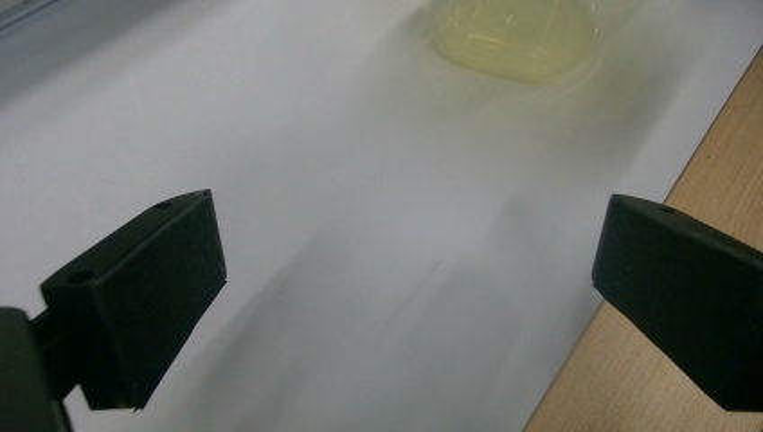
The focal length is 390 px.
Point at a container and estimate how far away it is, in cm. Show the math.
Location: (515, 36)
Endpoints: (434, 42), (592, 42)
Size in the image = 592 - 434 = 158 px
True size: about 7.0 cm
Distance = focal length * true size / size in the image = 390 * 7.0 / 158 = 17.3 cm
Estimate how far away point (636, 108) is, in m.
0.15
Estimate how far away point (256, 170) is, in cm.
13.9
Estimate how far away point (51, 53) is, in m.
0.16
